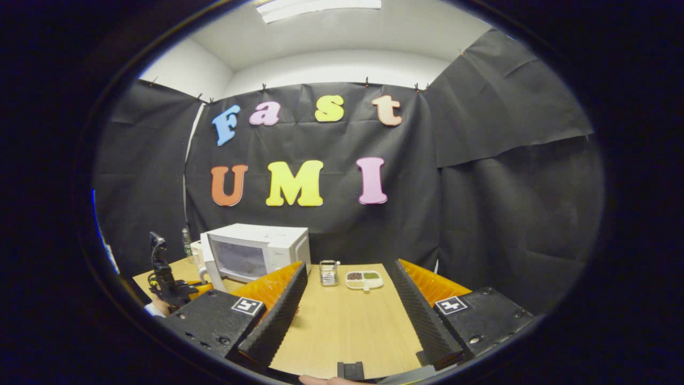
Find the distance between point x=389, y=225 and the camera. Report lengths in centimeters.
Around 95.4 centimeters

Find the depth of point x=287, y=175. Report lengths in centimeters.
Around 101.0 centimeters

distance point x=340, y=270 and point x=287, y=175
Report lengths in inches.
Around 27.5 inches

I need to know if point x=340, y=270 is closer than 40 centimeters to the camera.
No

